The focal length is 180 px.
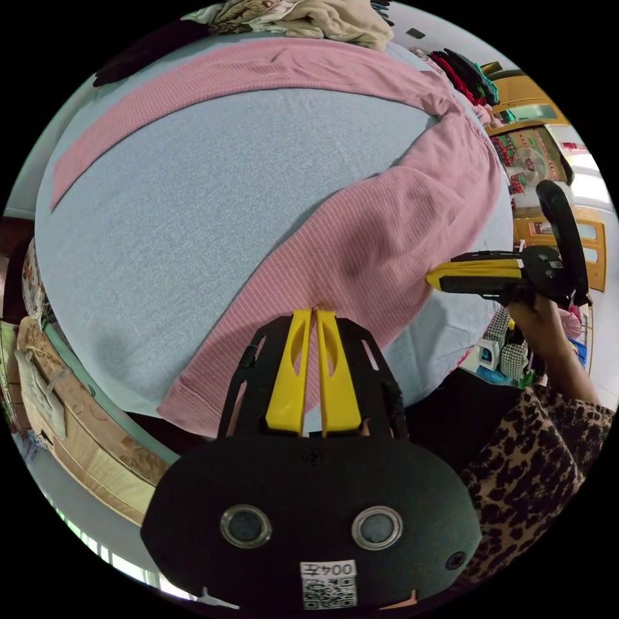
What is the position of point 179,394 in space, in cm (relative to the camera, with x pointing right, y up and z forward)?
(-11.8, -7.0, 12.8)

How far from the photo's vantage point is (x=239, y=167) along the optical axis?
0.117m

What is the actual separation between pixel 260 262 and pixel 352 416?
124 millimetres

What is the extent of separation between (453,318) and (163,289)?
0.351m

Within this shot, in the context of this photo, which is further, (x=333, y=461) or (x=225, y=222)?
(x=225, y=222)

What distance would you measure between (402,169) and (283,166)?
13.2 cm

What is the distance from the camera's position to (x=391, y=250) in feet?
0.527

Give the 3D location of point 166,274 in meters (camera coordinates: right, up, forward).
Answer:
(-0.117, 0.033, 0.117)

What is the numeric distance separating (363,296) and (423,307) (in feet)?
0.317

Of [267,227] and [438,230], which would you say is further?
[438,230]

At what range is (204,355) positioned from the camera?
0.433 ft

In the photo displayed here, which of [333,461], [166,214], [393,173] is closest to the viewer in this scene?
[333,461]

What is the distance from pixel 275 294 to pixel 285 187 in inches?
3.62

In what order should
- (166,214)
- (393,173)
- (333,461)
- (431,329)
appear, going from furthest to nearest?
(431,329) → (393,173) → (166,214) → (333,461)

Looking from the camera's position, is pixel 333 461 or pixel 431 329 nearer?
pixel 333 461

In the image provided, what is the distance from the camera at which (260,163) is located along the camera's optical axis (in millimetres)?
121

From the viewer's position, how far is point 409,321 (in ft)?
0.607

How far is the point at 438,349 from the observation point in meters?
0.228

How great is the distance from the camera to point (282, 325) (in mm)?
111

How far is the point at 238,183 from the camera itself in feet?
0.393

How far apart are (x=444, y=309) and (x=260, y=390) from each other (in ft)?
0.834

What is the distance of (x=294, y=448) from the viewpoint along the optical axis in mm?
48

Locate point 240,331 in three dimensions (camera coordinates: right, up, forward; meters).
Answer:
(-0.057, -0.012, 0.138)
